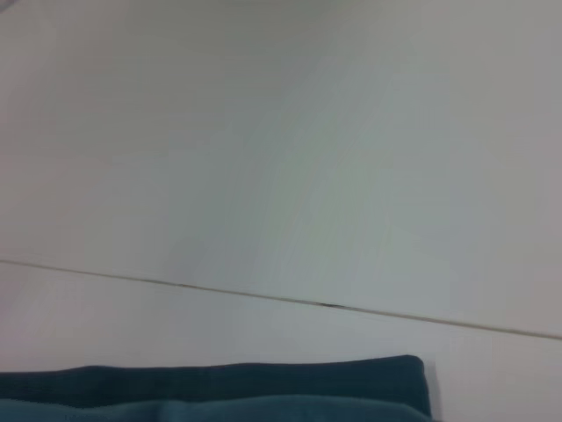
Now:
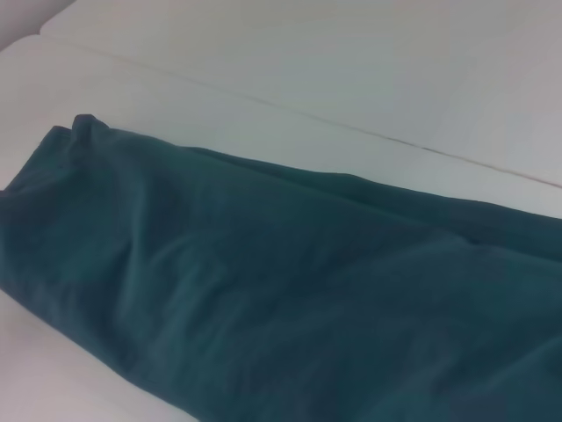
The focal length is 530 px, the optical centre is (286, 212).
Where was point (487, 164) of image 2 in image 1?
[249, 298]
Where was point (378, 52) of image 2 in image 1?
[134, 189]
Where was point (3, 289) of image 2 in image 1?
out of view
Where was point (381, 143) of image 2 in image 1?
[139, 293]
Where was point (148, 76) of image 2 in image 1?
out of view
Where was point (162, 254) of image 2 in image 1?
out of view
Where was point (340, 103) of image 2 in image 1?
[94, 252]
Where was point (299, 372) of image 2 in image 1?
out of view
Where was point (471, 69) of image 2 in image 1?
[226, 196]
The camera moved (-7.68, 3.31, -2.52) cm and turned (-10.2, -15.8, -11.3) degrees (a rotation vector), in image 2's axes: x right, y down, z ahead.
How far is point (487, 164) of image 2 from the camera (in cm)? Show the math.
Match in image 1: (249, 298)
Lens distortion: small
With the camera's turn undone = (249, 298) rotated by (10.2, 15.8, 11.3) degrees = (389, 209)
Parallax in x = 389 - 487 = -98 px
Pixels from centre = 389 - 286 = 103 px
Depth = (focal length * move right - pixels from centre * move ahead) / parallax = (530 * (-7.68) - 103 * (-2.52)) / (-98) = (-4070.4 - (-259.56)) / (-98) = -3810.84 / (-98) = 38.9 cm
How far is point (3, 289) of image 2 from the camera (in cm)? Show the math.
Match in image 1: out of view, so can't triangulate
Estimated depth ~ 43.2 cm
